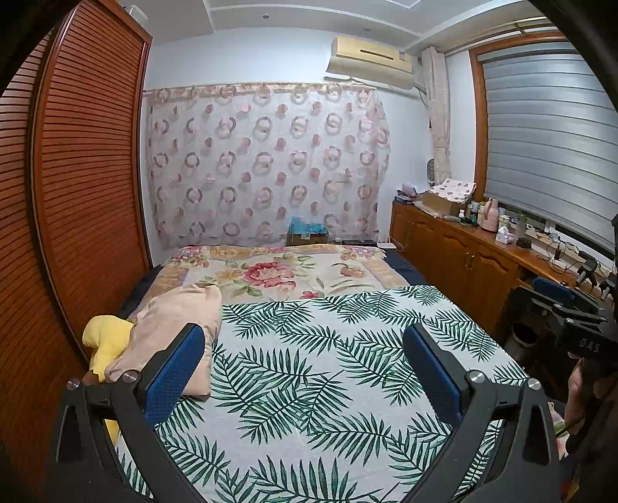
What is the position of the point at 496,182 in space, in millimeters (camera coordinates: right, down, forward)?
(1546, -627, 1383)

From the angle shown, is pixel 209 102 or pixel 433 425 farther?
pixel 209 102

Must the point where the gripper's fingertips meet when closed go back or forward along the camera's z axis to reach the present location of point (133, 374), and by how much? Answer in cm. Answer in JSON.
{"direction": "back", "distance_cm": 6.4}

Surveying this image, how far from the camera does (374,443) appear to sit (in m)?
0.221

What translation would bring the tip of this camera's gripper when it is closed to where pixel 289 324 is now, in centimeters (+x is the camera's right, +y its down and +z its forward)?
(-2.7, 8.3, 31.1)

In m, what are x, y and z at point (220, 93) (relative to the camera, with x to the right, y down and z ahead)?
(-0.704, -1.429, 1.588)

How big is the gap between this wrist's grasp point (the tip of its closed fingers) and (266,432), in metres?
0.209

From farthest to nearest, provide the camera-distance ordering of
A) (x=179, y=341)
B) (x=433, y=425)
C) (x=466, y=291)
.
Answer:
(x=466, y=291) > (x=433, y=425) > (x=179, y=341)

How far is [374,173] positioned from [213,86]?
1671mm

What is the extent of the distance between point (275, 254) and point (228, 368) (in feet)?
3.728

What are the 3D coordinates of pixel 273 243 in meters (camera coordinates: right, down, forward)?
(-0.273, -0.161, 2.191)

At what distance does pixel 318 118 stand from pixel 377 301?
6.149 feet

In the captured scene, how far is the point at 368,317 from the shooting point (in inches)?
18.23

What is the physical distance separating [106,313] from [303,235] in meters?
1.588

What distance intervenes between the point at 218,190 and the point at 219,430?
1.986 meters

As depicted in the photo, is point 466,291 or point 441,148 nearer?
point 466,291

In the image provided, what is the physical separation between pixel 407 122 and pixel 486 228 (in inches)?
51.28

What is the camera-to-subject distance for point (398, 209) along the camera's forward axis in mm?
2162

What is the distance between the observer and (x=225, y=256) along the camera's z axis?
1351mm

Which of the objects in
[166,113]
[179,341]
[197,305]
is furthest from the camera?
[166,113]

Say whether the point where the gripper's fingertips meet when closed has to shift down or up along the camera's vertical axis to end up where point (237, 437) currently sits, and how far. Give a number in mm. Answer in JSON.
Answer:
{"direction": "down", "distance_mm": 176}

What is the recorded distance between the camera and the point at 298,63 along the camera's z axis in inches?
62.31

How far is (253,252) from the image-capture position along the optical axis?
144.7cm

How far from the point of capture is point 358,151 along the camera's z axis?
6.501ft

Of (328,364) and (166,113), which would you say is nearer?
(328,364)

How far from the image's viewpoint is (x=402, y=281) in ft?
3.921

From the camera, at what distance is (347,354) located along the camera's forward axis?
0.371 metres
